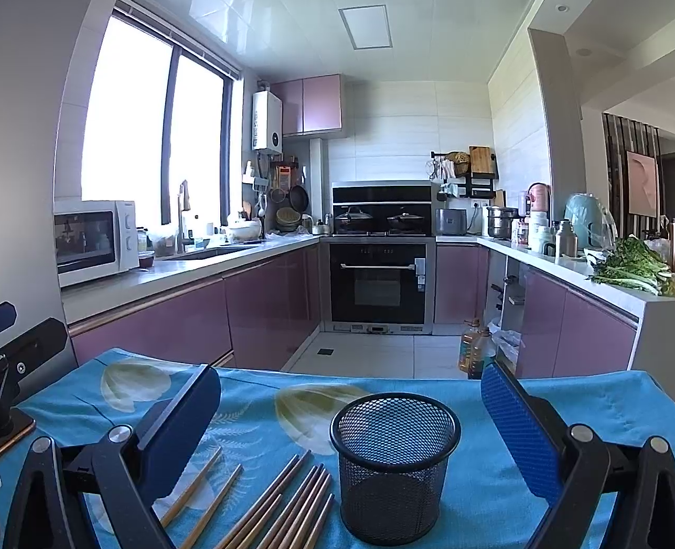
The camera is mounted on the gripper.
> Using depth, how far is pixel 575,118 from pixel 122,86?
roughly 2.56m
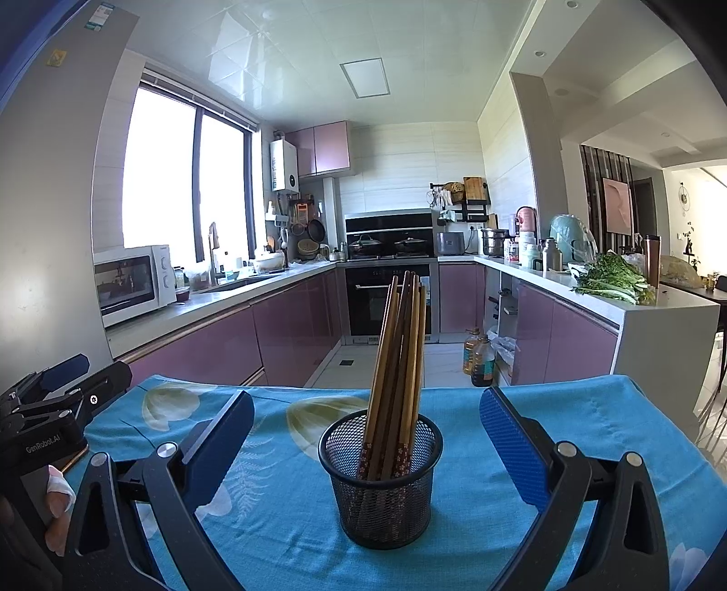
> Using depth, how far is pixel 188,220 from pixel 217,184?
roughly 0.46m
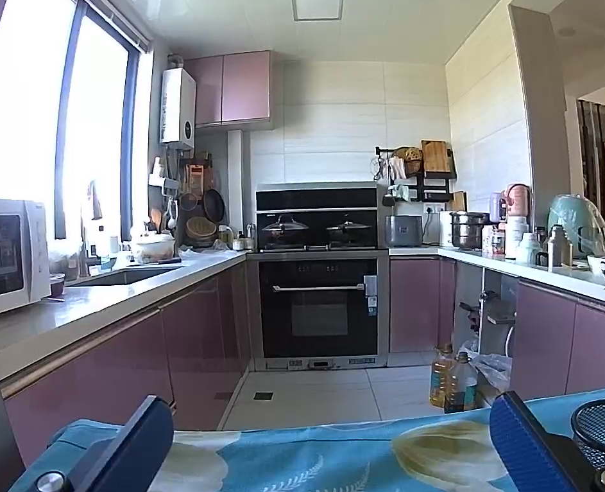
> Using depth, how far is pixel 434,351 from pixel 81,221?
roughly 2.22m
